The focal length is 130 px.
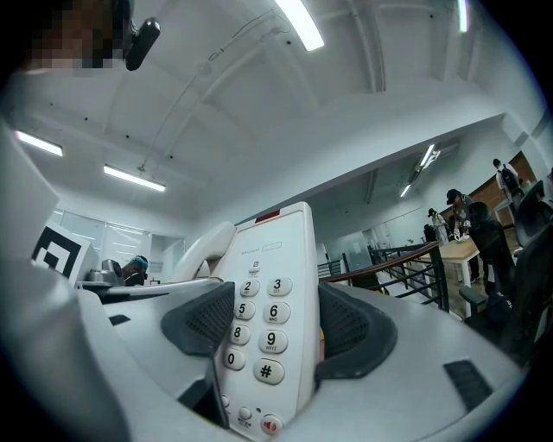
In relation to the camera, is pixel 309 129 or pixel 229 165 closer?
pixel 309 129

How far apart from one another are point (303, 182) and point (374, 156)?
1.021 meters

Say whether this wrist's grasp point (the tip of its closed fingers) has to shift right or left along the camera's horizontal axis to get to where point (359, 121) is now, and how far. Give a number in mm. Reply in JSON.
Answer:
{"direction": "right", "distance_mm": 1305}

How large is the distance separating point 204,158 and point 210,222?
152.2cm

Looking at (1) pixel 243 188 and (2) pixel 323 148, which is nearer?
(2) pixel 323 148

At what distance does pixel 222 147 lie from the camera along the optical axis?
251.1 centimetres

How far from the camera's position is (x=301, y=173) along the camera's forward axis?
1.887 m

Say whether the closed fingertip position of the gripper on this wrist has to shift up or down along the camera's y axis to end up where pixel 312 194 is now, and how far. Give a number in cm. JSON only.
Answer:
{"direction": "up", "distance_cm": 41.1}

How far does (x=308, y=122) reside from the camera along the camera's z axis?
6.616 ft

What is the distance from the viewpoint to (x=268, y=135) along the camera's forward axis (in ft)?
8.070

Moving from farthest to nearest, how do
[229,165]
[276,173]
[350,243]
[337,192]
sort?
[350,243]
[337,192]
[229,165]
[276,173]

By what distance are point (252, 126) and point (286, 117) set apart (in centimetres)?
68.0

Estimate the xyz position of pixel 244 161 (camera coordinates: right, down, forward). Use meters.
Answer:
(-0.670, -1.274, 2.702)

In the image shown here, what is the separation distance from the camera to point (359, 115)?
1.531m

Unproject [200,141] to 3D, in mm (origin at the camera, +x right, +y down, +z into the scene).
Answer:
(-1537, -1606, 2253)

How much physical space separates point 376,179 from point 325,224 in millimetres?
3470

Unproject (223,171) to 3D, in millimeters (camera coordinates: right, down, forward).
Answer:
(-1311, -1197, 3062)

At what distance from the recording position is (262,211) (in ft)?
6.981

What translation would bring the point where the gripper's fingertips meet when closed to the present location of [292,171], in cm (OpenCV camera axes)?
(27.8, -80.7, 188.9)

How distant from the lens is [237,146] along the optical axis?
257.3 cm

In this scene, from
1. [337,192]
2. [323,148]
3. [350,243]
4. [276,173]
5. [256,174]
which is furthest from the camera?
[350,243]

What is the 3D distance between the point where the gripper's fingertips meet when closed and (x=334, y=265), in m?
7.493

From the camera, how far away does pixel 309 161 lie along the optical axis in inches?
73.37

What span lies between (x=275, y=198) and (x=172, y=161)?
8.651 feet

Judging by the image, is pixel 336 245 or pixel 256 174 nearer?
pixel 256 174

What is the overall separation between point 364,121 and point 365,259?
6522mm

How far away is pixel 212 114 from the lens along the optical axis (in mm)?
1853
